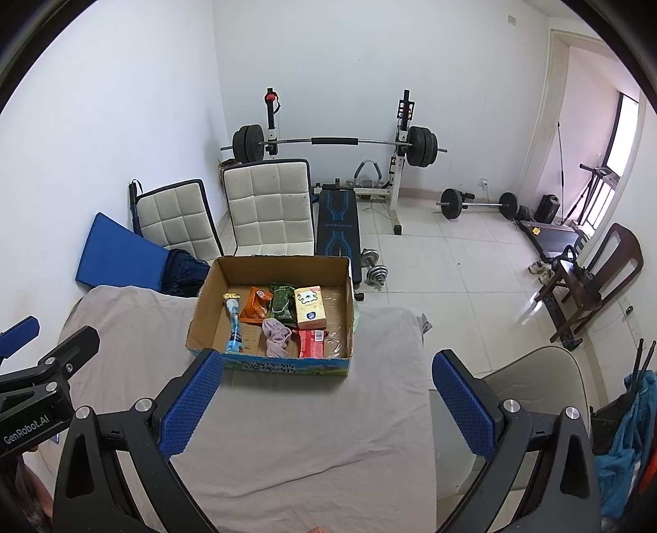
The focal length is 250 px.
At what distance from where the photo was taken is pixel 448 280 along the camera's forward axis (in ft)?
5.232

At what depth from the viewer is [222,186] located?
1924 millimetres

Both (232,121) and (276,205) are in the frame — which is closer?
(276,205)

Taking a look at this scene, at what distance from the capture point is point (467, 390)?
3.02 inches

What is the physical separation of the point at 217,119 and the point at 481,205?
2.501 m

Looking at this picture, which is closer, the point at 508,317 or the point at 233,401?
the point at 233,401

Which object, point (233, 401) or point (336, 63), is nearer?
point (233, 401)

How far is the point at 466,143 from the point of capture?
5.842 feet

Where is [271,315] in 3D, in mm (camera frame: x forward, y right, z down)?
(565, -129, 86)

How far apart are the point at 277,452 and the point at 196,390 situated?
43.2 cm

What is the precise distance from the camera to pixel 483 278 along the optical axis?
5.272 ft

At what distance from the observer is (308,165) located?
99.4cm

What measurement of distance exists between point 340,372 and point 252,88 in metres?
2.062

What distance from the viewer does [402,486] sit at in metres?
0.345

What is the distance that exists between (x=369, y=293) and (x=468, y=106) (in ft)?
5.834

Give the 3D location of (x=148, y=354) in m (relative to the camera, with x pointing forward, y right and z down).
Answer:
(0.512, -0.463, 0.197)

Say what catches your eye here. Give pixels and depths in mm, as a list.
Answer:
- orange packet (254,308): 568 mm
- open cardboard box (204,300): 523 mm
- red pack (311,343): 521 mm
- green pack (281,303): 571 mm
- blue tube (234,328): 551 mm
- yellow tissue pack (311,306): 559 mm

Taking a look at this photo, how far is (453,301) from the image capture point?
1.481 metres
